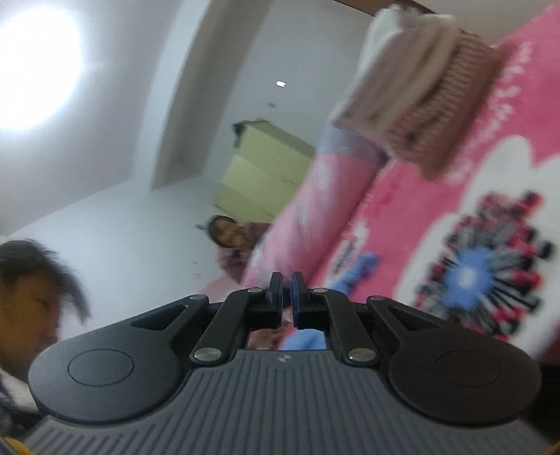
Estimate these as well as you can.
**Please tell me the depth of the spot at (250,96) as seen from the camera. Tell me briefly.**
Looks like 2.71 metres.

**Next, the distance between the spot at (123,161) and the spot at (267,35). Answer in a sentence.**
It comes to 2.22 metres.

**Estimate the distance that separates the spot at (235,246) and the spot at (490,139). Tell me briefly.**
About 1.51 metres apart.

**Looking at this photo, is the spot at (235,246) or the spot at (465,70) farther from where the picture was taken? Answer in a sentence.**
The spot at (235,246) is further.

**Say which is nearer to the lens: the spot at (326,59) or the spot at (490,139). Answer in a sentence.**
The spot at (490,139) is the nearer one.

